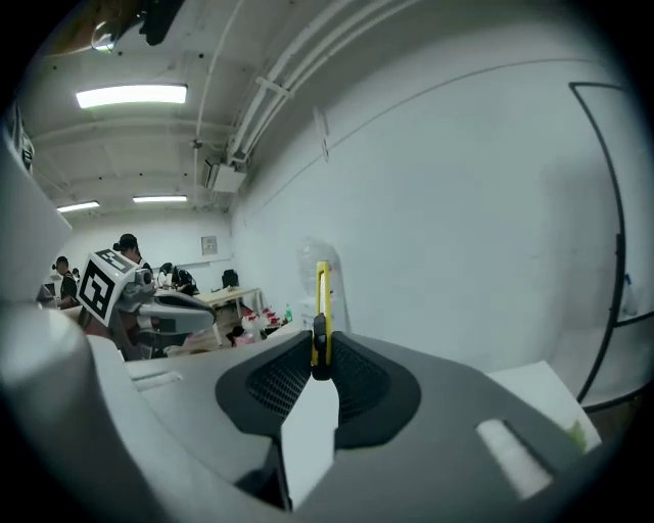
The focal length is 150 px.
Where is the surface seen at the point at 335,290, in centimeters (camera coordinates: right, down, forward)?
(8.1, 28.7, 126.9)

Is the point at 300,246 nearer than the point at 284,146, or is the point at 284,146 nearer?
the point at 300,246

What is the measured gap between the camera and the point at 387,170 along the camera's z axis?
89.7 centimetres

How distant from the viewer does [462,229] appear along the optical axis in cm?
64.1

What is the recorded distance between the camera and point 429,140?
671 millimetres

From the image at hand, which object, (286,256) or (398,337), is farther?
(286,256)

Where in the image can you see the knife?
(321, 301)

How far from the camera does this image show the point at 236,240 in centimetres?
376.1

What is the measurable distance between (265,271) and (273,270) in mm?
345

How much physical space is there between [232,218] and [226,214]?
521 millimetres

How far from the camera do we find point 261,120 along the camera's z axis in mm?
1289

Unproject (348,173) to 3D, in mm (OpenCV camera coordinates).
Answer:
(180, -652, 1119)

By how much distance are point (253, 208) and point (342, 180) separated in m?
2.099

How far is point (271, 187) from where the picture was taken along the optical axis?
206.5cm

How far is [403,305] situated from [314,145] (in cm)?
162.3

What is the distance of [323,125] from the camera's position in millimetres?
1246

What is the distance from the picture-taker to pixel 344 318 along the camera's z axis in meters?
1.275

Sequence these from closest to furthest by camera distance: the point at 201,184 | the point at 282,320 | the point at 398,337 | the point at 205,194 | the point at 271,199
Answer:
the point at 398,337 < the point at 282,320 < the point at 271,199 < the point at 201,184 < the point at 205,194
